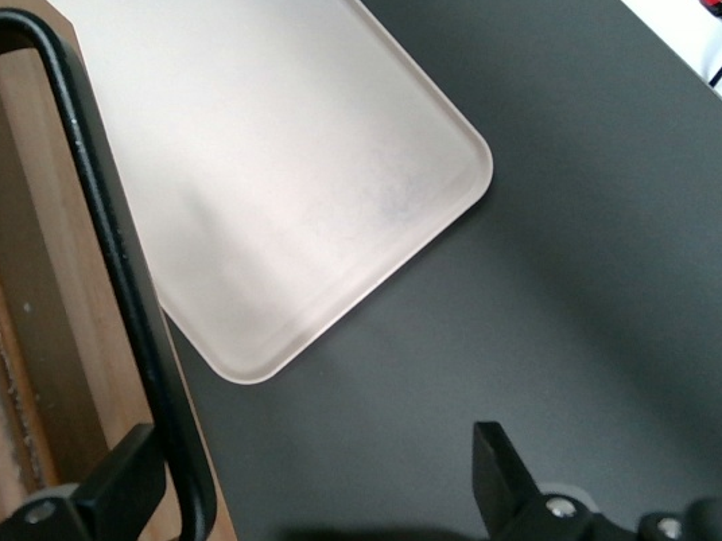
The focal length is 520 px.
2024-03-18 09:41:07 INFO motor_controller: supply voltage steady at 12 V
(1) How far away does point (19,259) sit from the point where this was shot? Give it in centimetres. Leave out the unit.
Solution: 15.4
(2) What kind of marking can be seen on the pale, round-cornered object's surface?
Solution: It has a faint greyish smudge near one of its corners.
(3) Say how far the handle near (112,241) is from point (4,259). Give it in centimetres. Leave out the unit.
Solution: 3.7
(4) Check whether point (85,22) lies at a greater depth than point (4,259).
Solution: yep
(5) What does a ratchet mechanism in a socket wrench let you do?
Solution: It lets you keep turning a fastener in one direction without lifting the wrench off to reset it.
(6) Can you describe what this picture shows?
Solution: A pale tray-like object with rounded corners lies on a dark grey surface, beside a wooden item with a black bar, with black gripper parts at the bottom edge.
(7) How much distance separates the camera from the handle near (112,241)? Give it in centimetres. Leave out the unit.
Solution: 14.1
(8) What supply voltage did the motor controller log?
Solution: 12 V
